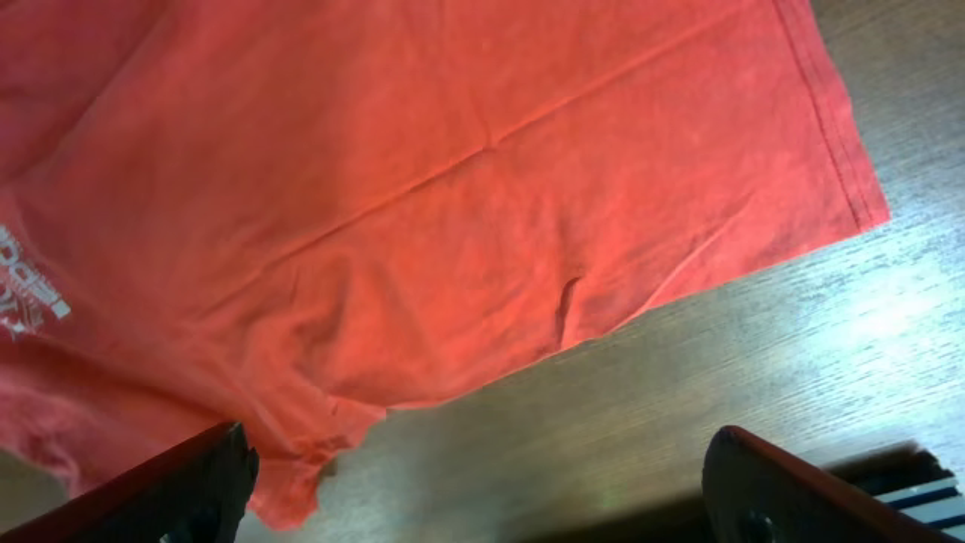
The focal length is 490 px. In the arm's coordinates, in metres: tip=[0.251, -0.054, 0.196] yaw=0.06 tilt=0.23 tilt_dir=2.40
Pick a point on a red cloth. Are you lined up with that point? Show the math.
Red cloth: at (350, 196)
Going straight down, the gripper lands at: (537, 240)
Gap right in the picture: about -0.116 m
Gap up in the picture: about 0.024 m
Picture right, in the arm's axes = (cos(yaw), sin(yaw)) = (cos(0.06), sin(0.06)) = (0.998, 0.060)
Picture up, in the arm's axes = (-sin(yaw), cos(yaw)) = (-0.060, 0.998)
Move = gap right * picture right + gap up * picture up = -0.116 * (0.998, 0.060) + 0.024 * (-0.060, 0.998) = (-0.117, 0.017) m
New position = tip + move = (0.251, -0.054) + (-0.117, 0.017) = (0.134, -0.037) m
Length of the move = sqrt((-0.117)^2 + 0.017^2) = 0.118 m
Lined up (within 0.02 m)? 0.118 >= 0.02, so no
